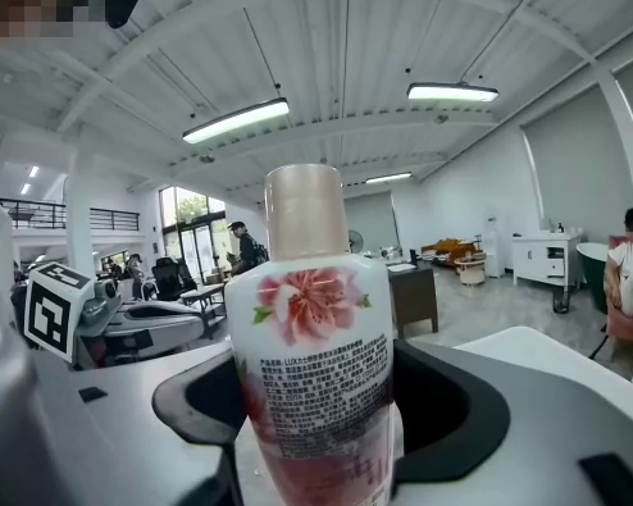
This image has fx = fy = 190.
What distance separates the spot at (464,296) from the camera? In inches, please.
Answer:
96.7 inches.
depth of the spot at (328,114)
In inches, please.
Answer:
85.4 inches.
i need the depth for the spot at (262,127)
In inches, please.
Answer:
87.9 inches.
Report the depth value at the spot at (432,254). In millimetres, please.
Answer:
4698 millimetres.
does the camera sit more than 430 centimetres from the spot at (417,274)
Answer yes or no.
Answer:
No.
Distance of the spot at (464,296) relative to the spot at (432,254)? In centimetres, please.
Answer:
249.1 centimetres.
